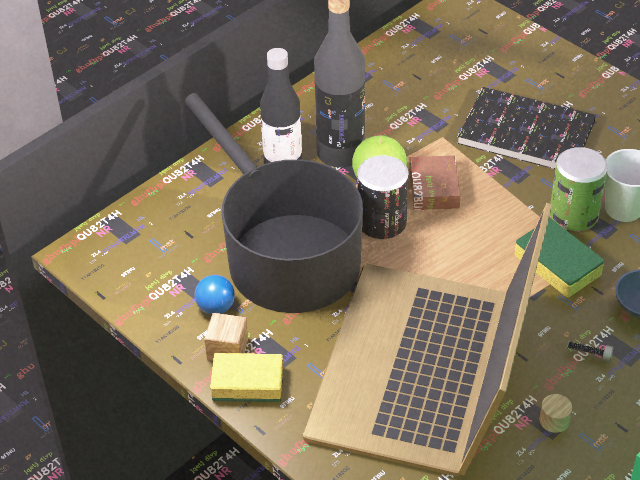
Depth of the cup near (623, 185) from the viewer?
From where the picture was taken, the cup near (623, 185) is about 2.01 m away.

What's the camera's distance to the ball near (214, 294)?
From the viewpoint of this photo, the ball near (214, 294) is 1.93 m away.

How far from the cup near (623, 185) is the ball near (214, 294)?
The segment joining the ball near (214, 294) and the cup near (623, 185) has a length of 0.62 m.

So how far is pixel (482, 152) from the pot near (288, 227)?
The distance separating pixel (482, 152) and the pot near (288, 227) is roughly 0.35 m.

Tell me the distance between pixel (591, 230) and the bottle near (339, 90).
A string stretched from pixel (591, 230) to the bottle near (339, 90) would measure 0.43 m.

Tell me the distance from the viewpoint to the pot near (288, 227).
The z-distance from the camera to the pot near (288, 227) is 2.08 m.

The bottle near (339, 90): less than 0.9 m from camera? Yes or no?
No

